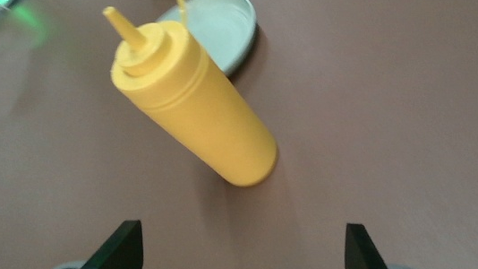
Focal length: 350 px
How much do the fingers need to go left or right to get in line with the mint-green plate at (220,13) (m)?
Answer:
left by 0.058
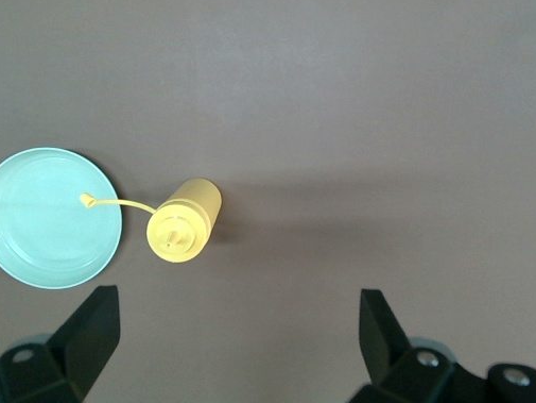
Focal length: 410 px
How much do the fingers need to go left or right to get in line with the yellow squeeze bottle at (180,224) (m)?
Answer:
left by 0.076
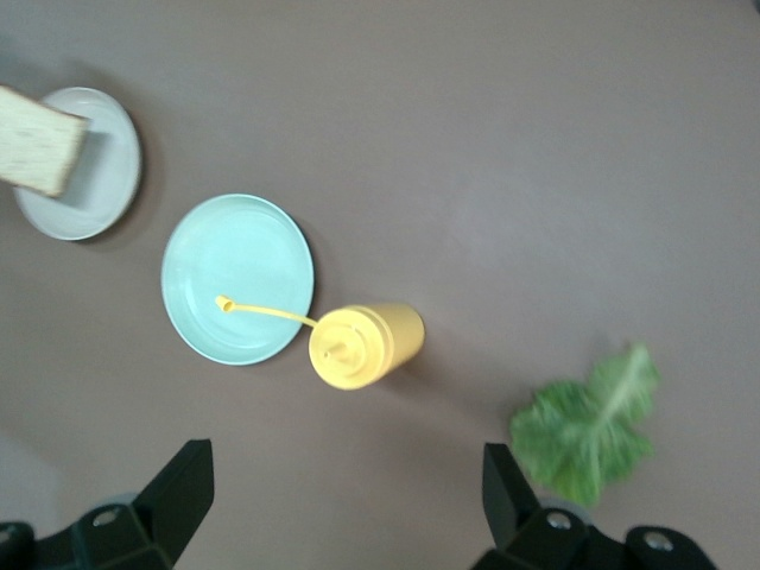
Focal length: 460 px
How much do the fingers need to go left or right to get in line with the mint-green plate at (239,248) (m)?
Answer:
left by 0.158
